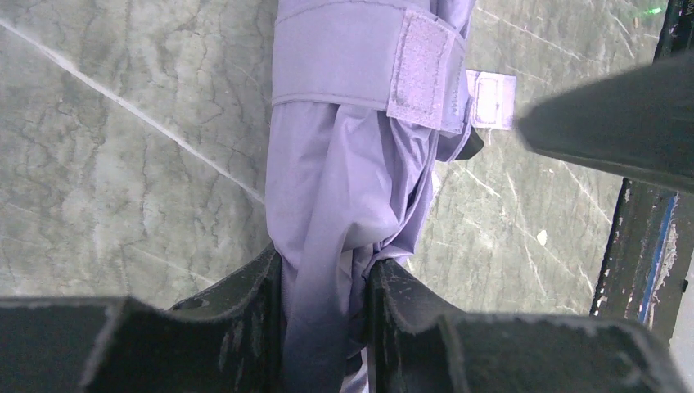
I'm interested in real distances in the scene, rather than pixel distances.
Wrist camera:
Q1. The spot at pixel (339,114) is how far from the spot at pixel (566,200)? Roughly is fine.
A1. Measured in 3D, the distance from the spot at pixel (566,200) to the spot at pixel (339,114) is 0.21 metres.

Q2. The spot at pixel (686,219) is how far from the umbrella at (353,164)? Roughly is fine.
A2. Measured in 3D, the distance from the umbrella at (353,164) to the spot at pixel (686,219) is 0.35 metres.

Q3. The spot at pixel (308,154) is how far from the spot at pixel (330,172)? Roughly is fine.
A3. Measured in 3D, the distance from the spot at pixel (330,172) to the spot at pixel (308,154) is 0.01 metres.

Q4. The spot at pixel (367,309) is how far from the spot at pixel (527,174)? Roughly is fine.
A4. Measured in 3D, the distance from the spot at pixel (527,174) to the spot at pixel (367,309) is 0.17 metres.

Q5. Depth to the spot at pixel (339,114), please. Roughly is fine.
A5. In this image, the depth of the spot at pixel (339,114) is roughly 0.10 metres.

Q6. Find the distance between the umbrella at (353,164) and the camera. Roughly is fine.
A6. The umbrella at (353,164) lies at roughly 0.09 metres from the camera.

